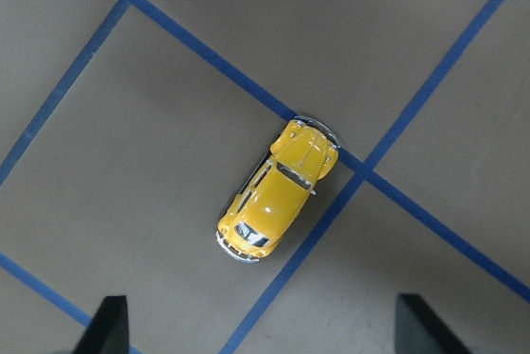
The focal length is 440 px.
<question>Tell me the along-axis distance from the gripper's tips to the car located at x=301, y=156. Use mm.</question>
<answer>176 millimetres</answer>
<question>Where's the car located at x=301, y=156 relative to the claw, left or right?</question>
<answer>right</answer>
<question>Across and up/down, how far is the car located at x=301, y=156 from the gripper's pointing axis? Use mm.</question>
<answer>42 millimetres to the right and 32 millimetres up</answer>
